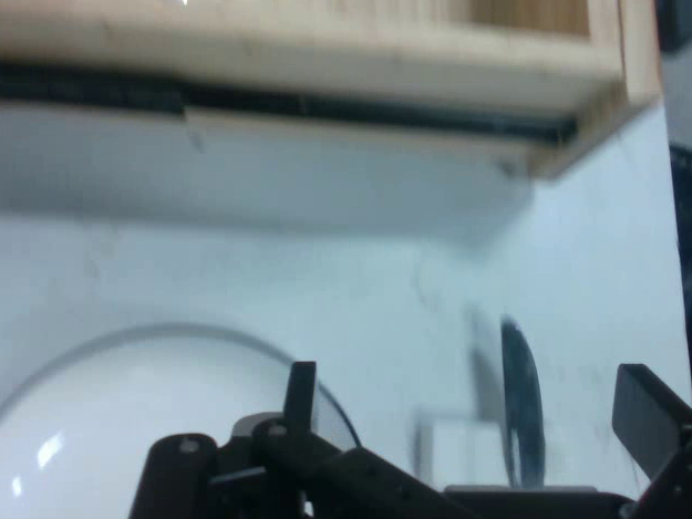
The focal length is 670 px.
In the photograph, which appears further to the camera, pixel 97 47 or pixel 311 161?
pixel 311 161

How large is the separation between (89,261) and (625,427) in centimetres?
25.7

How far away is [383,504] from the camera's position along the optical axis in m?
0.099

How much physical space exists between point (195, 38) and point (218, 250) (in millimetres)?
114

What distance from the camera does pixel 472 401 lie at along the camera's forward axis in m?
0.334

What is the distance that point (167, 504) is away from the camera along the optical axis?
0.104 meters

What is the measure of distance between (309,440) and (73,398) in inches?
8.45

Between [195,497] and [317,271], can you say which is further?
[317,271]

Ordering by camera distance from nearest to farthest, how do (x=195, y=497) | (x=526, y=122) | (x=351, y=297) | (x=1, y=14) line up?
(x=195, y=497) < (x=1, y=14) < (x=526, y=122) < (x=351, y=297)

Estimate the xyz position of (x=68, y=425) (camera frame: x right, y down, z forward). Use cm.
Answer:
(-12.3, 7.4, 30.0)

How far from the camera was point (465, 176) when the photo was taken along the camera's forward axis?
14.56 inches

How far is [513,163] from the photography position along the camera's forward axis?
1.229ft

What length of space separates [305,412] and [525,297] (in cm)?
23.7

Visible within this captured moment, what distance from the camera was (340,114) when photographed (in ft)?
0.999

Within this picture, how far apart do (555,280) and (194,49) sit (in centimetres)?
21.7

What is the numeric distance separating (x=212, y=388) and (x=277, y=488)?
0.198m

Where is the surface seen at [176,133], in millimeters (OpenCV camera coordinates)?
(-89, -66, 354)

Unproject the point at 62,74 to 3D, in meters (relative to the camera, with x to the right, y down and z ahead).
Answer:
(-0.121, -0.079, 0.290)

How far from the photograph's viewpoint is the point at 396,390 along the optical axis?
33.1 centimetres

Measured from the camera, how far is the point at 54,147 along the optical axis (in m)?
0.343

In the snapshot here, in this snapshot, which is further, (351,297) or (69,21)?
(351,297)

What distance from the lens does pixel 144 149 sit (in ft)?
1.146

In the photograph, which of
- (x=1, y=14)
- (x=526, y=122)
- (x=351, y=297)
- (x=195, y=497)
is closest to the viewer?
(x=195, y=497)
